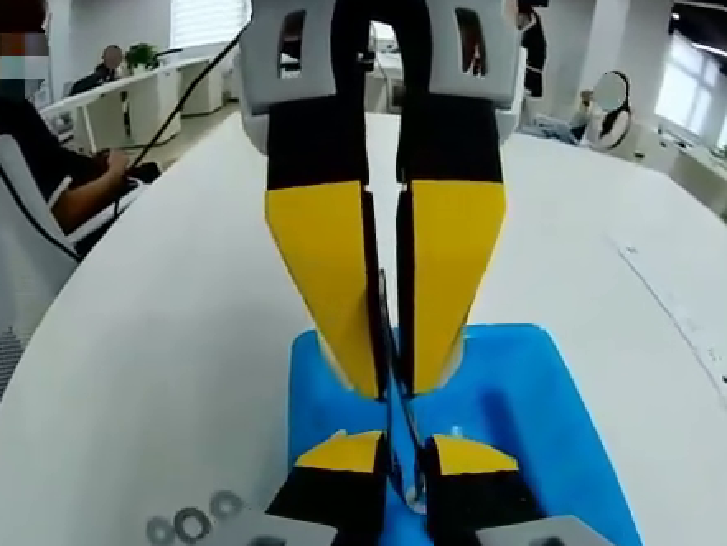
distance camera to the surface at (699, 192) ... 1.87 m
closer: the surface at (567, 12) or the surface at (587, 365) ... the surface at (587, 365)
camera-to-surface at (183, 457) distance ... 0.14 m
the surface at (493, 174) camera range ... 0.07 m
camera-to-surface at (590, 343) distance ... 0.22 m
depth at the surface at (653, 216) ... 0.43 m
